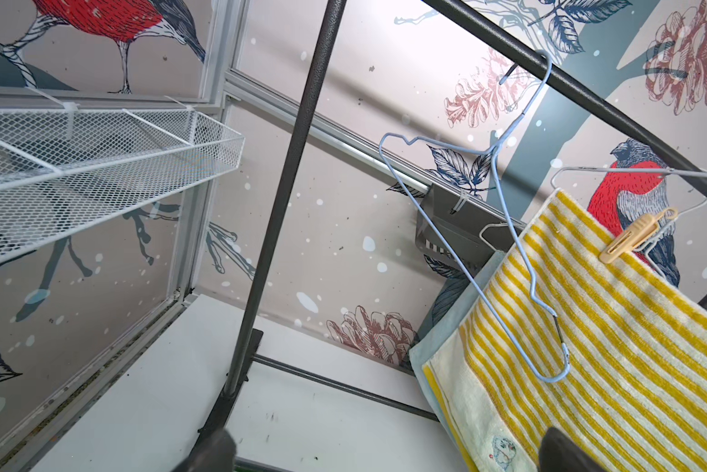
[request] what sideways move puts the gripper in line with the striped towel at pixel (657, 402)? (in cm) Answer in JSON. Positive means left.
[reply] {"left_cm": -25.7}
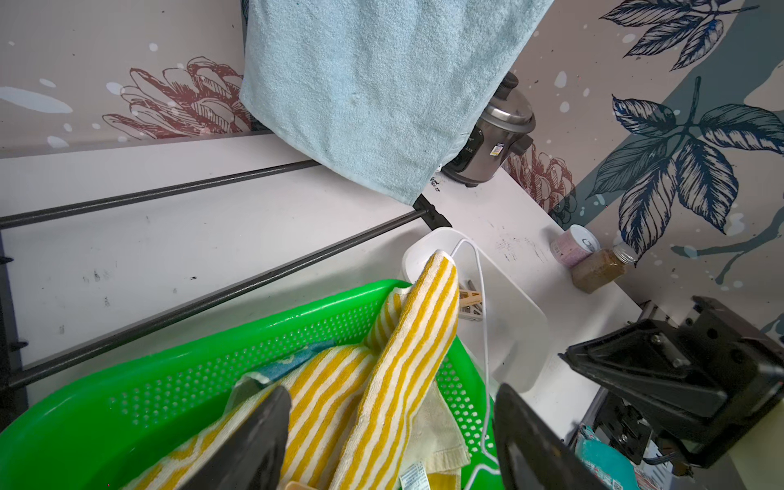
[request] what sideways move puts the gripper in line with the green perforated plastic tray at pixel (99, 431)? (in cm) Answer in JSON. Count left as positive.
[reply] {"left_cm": 23.4}
